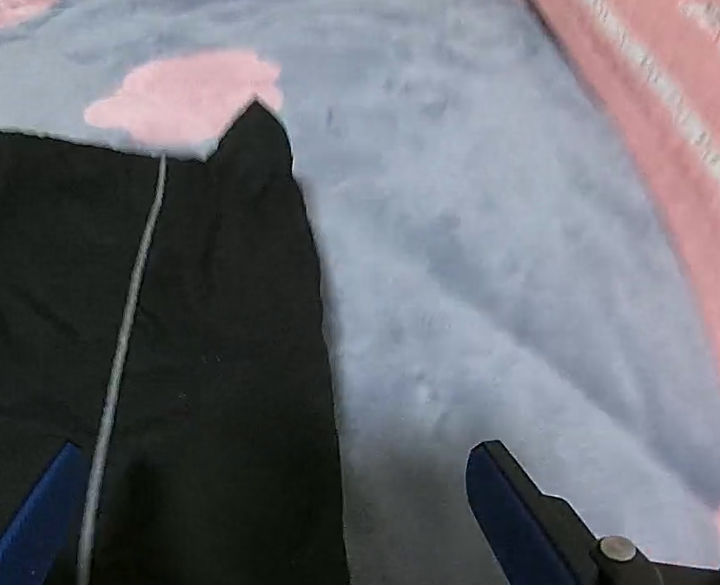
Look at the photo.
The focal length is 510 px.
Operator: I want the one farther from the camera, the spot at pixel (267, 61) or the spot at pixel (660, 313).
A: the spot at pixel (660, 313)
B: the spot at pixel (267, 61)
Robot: B
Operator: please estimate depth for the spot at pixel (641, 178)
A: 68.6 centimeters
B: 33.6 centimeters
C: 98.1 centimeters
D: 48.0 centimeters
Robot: B
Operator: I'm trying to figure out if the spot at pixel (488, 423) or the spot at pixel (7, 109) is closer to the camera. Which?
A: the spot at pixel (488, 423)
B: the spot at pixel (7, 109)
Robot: A
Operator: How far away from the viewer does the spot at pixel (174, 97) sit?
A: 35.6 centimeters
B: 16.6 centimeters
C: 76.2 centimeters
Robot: A
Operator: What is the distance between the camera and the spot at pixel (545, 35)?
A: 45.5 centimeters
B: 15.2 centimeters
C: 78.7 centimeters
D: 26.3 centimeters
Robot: A
